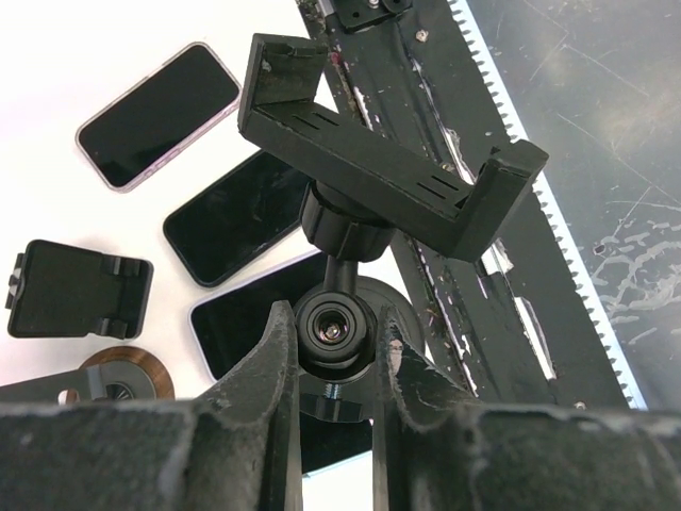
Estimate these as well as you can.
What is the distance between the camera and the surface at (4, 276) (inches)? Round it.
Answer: ~16in
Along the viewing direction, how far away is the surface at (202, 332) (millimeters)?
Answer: ~390mm
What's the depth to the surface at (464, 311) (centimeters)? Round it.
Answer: ~39cm
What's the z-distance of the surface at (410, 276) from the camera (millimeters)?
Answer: ~396mm
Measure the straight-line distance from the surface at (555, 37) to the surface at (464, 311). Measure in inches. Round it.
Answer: ~10in
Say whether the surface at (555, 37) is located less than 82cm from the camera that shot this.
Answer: yes
